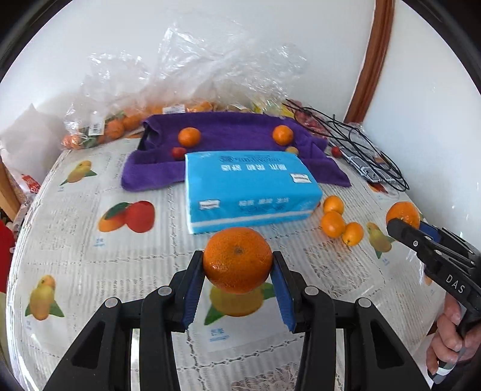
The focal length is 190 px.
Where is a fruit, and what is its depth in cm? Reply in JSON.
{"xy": [189, 136], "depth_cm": 29.9}
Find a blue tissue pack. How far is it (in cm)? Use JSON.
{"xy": [231, 188], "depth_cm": 18.1}
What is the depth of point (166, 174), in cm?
23.1
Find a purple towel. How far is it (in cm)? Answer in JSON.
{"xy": [151, 167], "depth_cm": 22.2}
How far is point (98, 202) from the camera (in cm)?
21.4
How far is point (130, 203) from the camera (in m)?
0.221
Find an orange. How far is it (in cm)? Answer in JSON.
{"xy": [237, 255], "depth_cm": 9.7}
